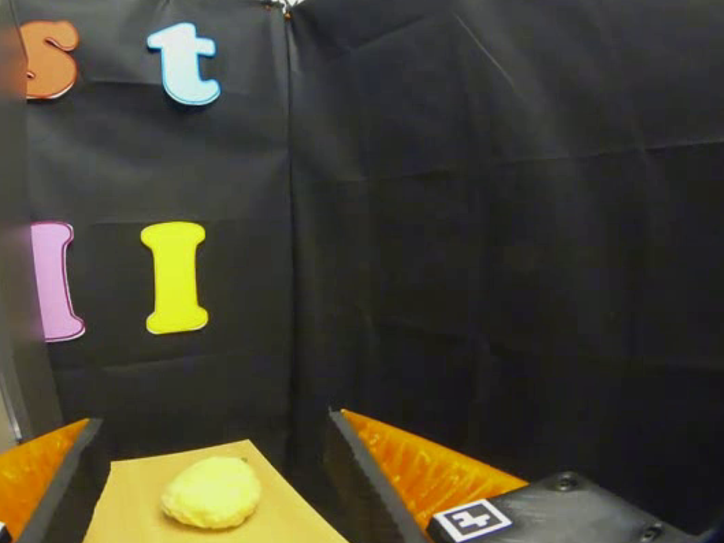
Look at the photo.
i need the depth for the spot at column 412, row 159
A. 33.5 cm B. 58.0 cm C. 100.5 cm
B
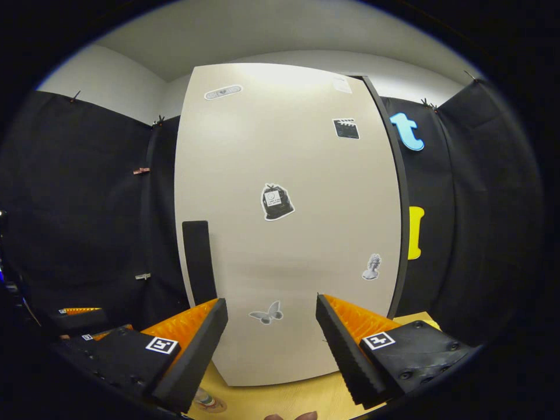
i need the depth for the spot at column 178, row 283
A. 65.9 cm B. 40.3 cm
A
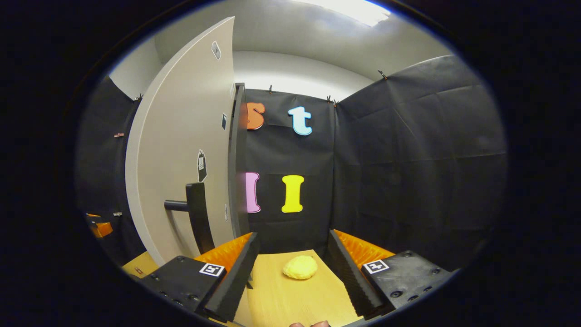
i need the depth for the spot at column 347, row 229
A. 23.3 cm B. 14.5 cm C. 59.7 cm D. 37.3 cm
C
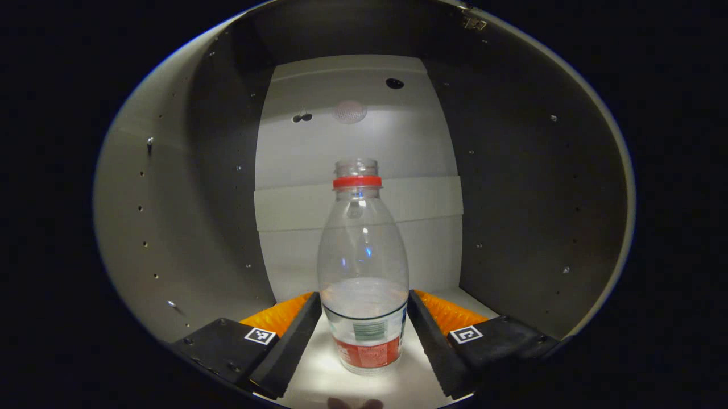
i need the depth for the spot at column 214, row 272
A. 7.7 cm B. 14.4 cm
B
